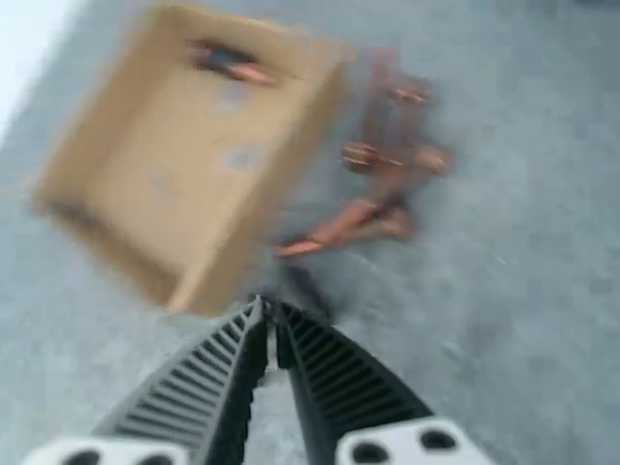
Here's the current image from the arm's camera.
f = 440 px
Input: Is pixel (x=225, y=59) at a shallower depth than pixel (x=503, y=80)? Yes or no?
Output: no
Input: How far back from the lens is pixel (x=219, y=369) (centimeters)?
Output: 9
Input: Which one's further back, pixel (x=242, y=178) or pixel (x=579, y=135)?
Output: pixel (x=242, y=178)
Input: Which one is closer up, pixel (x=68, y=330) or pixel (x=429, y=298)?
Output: pixel (x=429, y=298)
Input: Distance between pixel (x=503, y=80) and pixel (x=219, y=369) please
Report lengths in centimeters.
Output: 20
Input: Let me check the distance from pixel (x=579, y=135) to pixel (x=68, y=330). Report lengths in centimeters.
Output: 33
